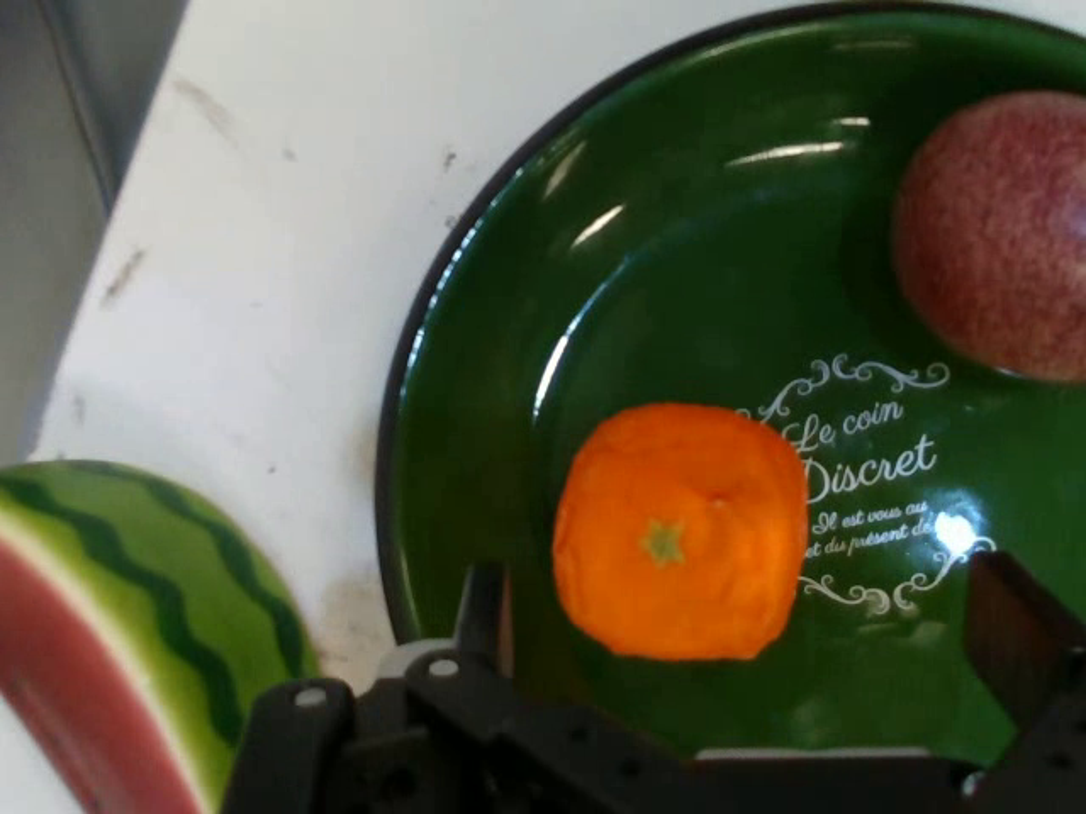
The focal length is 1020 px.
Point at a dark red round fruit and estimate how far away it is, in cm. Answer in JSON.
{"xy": [990, 219], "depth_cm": 20.9}
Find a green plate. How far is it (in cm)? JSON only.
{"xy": [681, 245], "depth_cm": 26.7}
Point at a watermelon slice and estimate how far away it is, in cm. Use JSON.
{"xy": [148, 623], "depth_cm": 23.2}
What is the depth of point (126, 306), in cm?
29.6
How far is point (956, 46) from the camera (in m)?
0.24
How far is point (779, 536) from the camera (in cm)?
21.4
